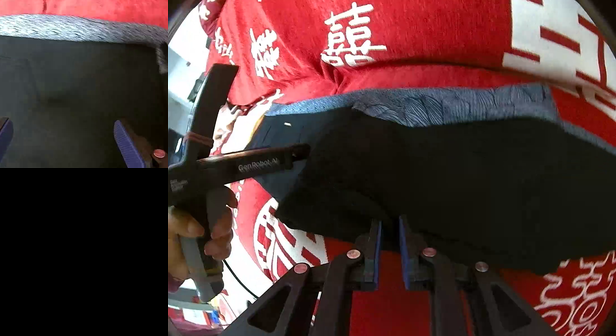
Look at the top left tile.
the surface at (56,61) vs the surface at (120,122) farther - the surface at (56,61)
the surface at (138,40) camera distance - 166 mm
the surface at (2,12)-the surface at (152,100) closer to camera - the surface at (152,100)
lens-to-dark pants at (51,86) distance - 162 mm
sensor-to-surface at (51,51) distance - 174 mm
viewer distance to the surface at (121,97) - 157 mm
